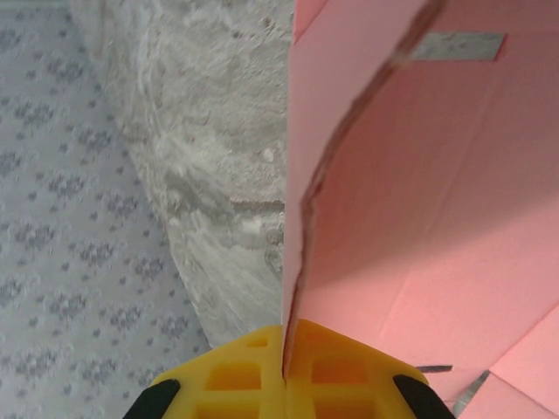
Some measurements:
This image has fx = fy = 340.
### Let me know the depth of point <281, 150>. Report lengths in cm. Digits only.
23.3

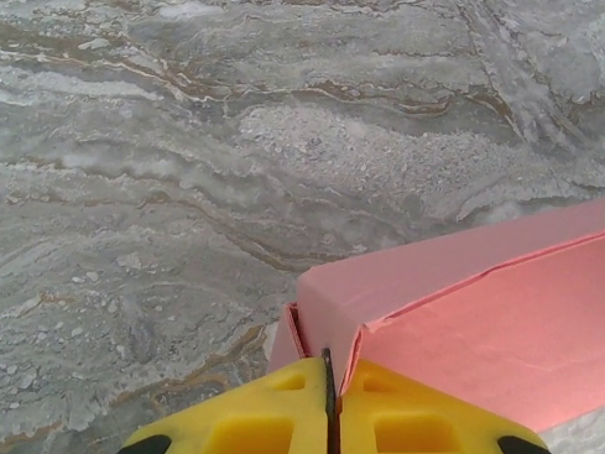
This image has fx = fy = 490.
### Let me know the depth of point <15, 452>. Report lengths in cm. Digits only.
17.4

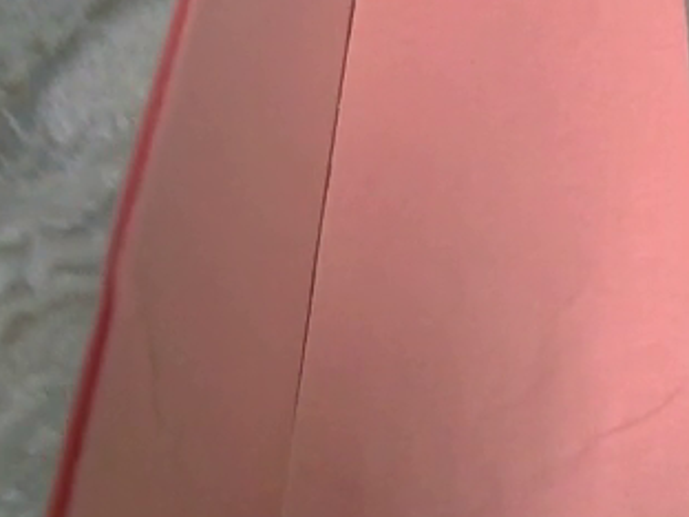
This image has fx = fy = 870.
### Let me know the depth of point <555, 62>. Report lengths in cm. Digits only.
8.7

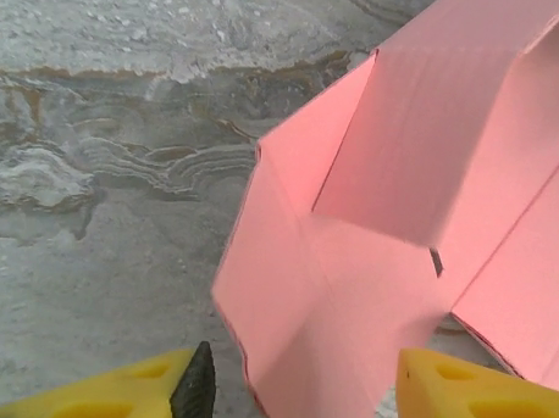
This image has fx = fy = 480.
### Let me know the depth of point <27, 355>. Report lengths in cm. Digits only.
14.3

